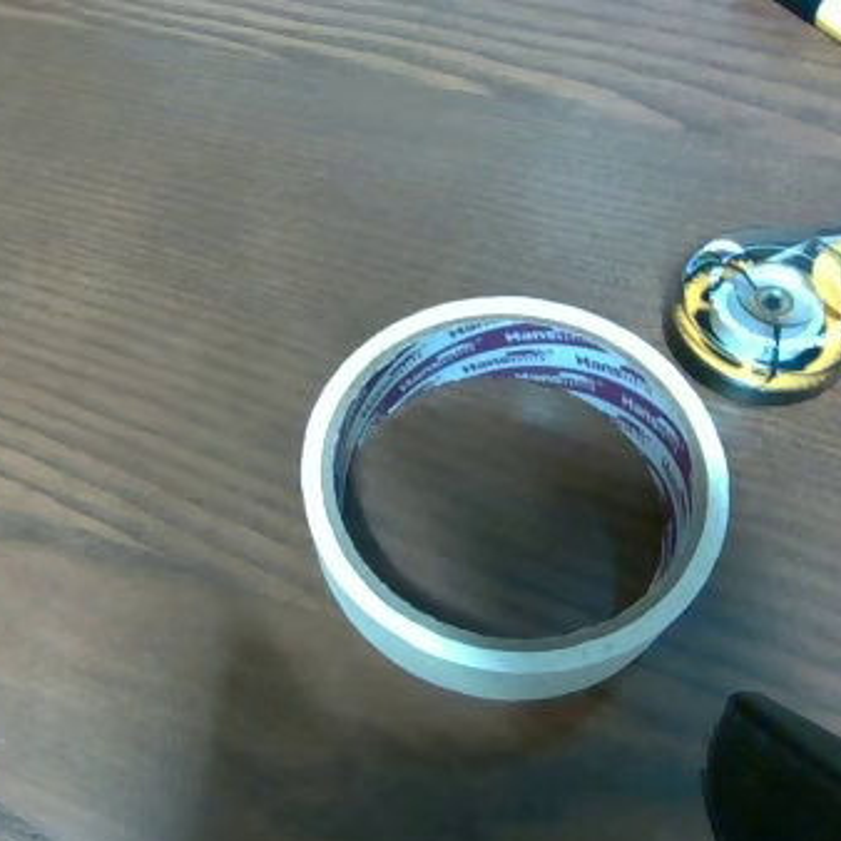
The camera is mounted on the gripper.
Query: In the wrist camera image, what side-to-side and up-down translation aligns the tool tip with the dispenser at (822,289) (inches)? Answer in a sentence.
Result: To aim the arm at the dispenser at (822,289), jog it 4.9 inches right and 0.8 inches up.
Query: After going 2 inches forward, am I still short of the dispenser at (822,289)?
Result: yep
